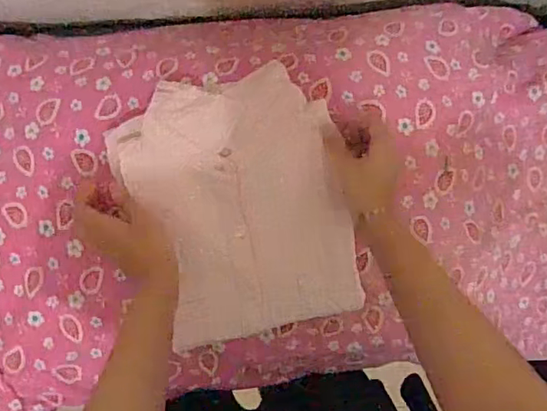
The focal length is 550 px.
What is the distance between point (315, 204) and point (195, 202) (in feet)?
0.404

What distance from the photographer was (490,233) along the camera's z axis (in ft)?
2.162

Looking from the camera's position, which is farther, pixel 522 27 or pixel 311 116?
pixel 522 27

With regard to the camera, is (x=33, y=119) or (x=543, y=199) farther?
(x=543, y=199)

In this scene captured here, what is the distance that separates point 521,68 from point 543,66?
0.032 metres

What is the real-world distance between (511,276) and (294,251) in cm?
31.6

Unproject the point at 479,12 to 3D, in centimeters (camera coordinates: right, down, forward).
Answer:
(25.1, -23.5, 68.8)

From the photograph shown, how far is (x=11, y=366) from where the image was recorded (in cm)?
59.1

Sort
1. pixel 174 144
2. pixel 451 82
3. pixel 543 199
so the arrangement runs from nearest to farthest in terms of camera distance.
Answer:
pixel 174 144, pixel 451 82, pixel 543 199

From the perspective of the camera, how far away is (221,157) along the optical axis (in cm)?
56.0

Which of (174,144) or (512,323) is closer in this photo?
(174,144)

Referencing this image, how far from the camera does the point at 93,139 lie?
1.935 feet

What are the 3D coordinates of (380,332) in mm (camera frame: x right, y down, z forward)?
(124, 147, 641)

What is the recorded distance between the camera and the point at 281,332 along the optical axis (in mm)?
637

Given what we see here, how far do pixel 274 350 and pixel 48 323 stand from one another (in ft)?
0.838

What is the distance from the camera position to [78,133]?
23.26 inches

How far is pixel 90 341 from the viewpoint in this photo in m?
0.599

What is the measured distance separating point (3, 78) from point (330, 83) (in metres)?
0.367

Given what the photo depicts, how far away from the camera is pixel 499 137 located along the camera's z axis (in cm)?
67.9

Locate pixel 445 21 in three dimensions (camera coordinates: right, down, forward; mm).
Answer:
(205, -219, 671)

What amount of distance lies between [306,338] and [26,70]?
17.59 inches

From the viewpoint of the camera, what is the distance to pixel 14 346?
596 millimetres

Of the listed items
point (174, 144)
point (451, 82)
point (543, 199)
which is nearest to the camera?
point (174, 144)
